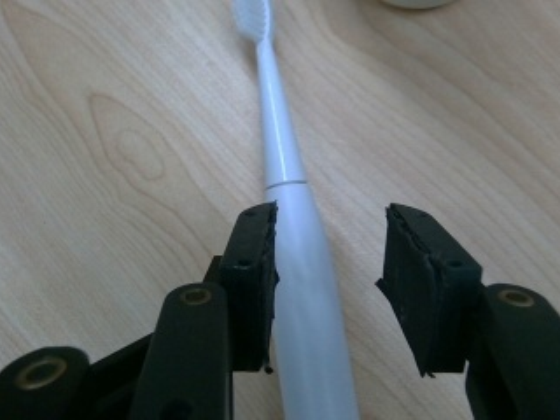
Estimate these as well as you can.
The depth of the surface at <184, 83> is 157 millimetres.
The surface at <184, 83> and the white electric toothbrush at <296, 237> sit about 84 millimetres from each other.
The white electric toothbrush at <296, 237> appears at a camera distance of 118 millimetres.
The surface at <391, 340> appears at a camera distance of 143 millimetres.
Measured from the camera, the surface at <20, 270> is 147 millimetres away.
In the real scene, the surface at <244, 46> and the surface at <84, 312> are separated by 122 millimetres, point to point.
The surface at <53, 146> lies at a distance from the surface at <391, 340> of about 152 millimetres.
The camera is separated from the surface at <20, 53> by 158 millimetres.
